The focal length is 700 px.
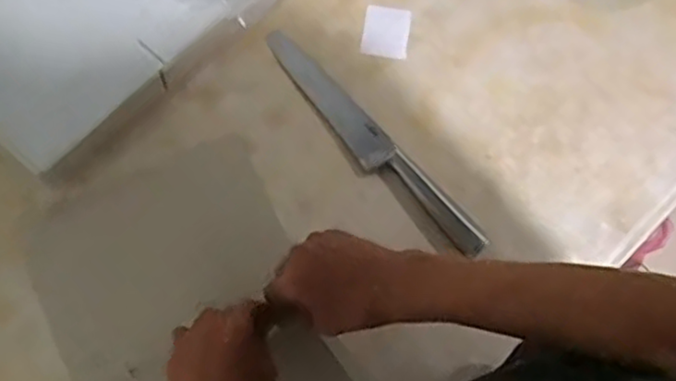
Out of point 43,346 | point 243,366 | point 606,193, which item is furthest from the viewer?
point 606,193

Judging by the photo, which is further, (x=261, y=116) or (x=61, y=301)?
(x=261, y=116)

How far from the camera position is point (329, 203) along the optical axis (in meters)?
0.71

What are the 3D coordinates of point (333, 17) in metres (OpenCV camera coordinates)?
(-0.005, -0.193, 0.776)

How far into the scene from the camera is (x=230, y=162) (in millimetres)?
721

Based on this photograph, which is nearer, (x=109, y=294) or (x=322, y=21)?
(x=109, y=294)

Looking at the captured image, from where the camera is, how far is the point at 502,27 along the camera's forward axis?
31.12 inches

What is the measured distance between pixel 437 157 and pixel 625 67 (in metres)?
0.24

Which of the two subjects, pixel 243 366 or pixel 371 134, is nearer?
pixel 243 366

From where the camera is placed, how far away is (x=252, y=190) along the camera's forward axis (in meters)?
0.71

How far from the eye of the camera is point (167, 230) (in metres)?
0.70

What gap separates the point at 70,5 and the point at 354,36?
0.971ft

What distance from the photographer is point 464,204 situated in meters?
0.71

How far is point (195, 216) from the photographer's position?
710mm

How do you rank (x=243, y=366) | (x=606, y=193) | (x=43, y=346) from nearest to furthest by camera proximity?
(x=243, y=366), (x=43, y=346), (x=606, y=193)

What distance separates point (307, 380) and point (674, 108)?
487 mm

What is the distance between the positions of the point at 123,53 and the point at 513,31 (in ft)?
1.39

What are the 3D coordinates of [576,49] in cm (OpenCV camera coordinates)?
(26.5, -15.6, 77.3)

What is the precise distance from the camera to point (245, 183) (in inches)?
28.24

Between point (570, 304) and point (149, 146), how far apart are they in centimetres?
44.6

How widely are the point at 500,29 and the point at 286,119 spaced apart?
0.875 feet

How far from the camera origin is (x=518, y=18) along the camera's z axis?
79.1 cm

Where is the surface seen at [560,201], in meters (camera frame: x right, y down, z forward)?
(0.229, 0.011, 0.718)
